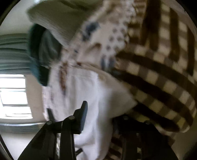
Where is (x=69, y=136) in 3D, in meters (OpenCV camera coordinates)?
(-0.024, 0.044, 0.048)

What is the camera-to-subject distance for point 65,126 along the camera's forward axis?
0.198 feet

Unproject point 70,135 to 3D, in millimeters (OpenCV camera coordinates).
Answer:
(-23, 44, 49)

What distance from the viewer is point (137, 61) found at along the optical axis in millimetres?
77

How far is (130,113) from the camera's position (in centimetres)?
8.5

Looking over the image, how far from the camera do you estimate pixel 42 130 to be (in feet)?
0.172

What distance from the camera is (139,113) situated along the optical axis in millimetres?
77

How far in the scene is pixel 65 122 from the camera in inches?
2.59

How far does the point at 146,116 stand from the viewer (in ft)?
0.230

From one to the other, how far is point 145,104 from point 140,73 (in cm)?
3.7

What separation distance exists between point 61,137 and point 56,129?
0.079ft

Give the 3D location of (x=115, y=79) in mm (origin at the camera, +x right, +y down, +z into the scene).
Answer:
(24, -5, 99)

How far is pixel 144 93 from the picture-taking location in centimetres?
7.3

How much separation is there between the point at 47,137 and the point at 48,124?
0.019 m

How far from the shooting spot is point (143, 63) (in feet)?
0.237
